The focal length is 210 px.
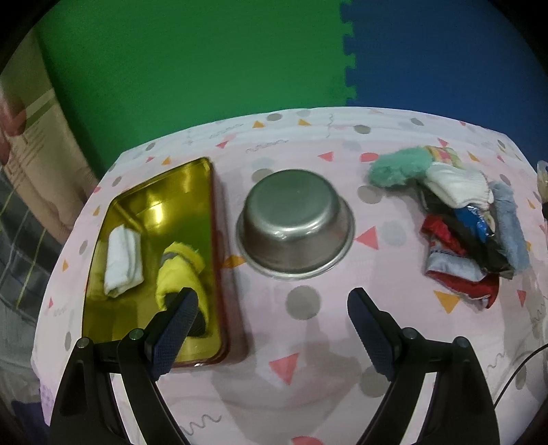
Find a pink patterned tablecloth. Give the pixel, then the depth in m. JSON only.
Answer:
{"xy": [308, 342], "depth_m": 0.156}

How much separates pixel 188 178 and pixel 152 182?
5.4 cm

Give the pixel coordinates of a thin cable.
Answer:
[514,373]

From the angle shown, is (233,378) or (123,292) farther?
(123,292)

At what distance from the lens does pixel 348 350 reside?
14.5 centimetres

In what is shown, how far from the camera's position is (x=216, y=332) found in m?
0.172

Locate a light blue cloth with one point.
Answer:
(510, 226)

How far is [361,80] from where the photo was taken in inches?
12.78

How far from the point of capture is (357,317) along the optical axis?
0.317 feet

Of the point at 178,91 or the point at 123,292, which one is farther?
the point at 178,91

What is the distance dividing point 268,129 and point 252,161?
0.305 feet

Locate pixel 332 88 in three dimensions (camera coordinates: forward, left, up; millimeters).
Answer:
(350, -123, 296)

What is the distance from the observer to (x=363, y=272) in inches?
7.15

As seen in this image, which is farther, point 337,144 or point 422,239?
point 337,144

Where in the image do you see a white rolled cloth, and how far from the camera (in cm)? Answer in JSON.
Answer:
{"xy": [122, 260], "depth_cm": 20.2}

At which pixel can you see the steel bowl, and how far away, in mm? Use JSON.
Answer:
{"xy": [295, 219], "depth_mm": 180}

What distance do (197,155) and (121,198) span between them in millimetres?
158

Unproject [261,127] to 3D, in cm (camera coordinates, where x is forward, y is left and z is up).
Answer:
(36.1, 2.2, 19.7)

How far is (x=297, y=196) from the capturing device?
193 mm

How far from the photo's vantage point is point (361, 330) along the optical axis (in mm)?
89

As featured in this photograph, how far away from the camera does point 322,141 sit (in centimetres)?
30.5

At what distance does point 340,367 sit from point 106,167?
0.805m

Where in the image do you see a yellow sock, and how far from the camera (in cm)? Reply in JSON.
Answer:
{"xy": [182, 270], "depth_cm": 17.2}
